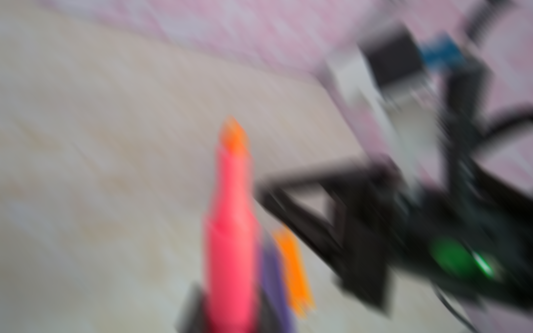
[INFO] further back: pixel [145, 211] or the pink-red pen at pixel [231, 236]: pixel [145, 211]
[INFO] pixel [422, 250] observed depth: 162 millimetres
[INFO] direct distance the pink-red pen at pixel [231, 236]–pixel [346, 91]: 137 millimetres
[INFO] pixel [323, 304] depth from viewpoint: 390 millimetres
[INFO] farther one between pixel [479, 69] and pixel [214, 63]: pixel [214, 63]
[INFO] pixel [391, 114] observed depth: 174 millimetres
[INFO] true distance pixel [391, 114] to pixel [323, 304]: 304 millimetres
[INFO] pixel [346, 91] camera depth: 176 millimetres
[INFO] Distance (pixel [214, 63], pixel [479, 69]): 476 millimetres
